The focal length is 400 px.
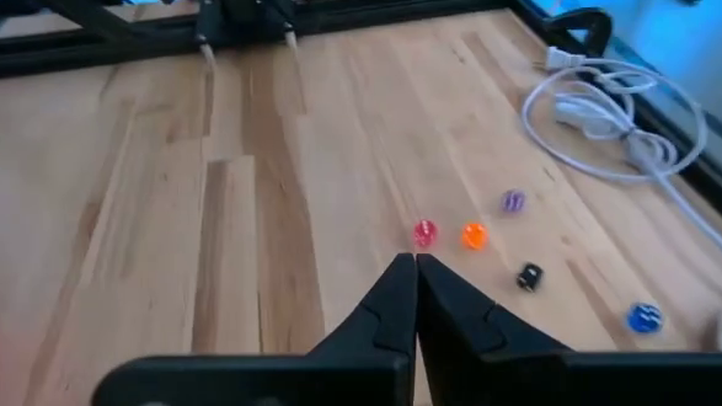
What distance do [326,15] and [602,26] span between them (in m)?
0.35

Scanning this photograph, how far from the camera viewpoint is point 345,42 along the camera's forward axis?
528mm

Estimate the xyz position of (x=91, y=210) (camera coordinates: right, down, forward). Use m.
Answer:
(-0.235, 0.007, 0.359)

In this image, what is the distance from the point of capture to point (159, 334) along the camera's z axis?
277 mm

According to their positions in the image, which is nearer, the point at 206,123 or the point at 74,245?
the point at 74,245

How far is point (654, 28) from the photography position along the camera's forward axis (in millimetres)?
2086

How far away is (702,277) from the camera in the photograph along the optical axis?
0.27 metres

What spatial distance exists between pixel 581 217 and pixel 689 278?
0.08 m

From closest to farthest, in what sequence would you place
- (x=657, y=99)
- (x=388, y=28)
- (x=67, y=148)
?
(x=657, y=99)
(x=67, y=148)
(x=388, y=28)

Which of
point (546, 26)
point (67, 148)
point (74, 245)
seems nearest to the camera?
point (74, 245)

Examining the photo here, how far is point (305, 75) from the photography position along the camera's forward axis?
482mm

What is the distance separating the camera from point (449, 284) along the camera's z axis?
0.274 feet

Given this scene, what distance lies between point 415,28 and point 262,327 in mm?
441

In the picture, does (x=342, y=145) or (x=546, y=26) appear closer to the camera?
(x=342, y=145)

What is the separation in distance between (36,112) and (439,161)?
0.46 m

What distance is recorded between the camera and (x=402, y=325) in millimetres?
66

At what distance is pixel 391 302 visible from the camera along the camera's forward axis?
75mm

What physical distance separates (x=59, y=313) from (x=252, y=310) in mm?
140

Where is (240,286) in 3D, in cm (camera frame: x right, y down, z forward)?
(-8.7, 6.0, 29.6)

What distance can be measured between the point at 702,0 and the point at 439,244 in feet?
9.99

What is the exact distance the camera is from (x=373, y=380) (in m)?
0.04

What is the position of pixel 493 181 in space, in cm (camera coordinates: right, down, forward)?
(11.6, -1.9, 34.3)

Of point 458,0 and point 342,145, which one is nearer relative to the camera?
point 342,145
